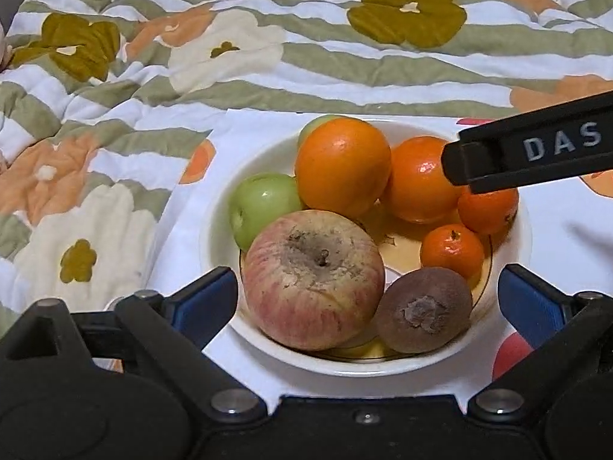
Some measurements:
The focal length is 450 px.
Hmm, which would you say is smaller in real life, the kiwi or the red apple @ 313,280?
kiwi
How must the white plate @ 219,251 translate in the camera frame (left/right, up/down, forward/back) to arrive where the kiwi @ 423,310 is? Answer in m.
right: 0.115, down: 0.013, back: 0.070
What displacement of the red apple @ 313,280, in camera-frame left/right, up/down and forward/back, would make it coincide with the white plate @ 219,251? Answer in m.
left: 0.066, up: 0.001, forward: 0.063
